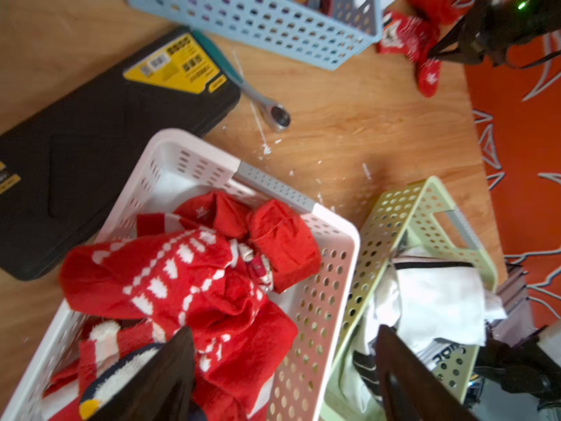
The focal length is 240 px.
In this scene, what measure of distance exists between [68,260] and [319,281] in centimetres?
21.5

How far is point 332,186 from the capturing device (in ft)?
1.12

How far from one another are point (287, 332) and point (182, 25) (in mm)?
305

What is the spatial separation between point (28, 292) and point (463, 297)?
15.48 inches

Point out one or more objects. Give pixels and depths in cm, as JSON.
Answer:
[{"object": "black case", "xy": [69, 164], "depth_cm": 19.4}]

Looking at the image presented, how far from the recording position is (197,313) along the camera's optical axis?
17.6 cm

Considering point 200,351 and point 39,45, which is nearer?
point 200,351

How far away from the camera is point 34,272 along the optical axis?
0.18 meters

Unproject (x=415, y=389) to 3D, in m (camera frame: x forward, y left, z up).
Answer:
(0.067, -0.038, -0.047)

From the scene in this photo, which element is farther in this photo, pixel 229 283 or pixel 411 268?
pixel 411 268

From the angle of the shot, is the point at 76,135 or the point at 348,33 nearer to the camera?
the point at 76,135

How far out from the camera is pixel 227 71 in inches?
10.63

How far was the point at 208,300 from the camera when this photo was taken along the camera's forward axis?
0.593 feet

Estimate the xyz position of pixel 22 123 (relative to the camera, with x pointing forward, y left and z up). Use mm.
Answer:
(183, 200, 63)

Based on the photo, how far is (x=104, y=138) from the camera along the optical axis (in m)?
0.20

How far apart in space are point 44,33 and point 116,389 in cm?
28.4

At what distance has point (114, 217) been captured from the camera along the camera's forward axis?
0.16 metres

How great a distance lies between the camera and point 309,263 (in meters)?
0.26
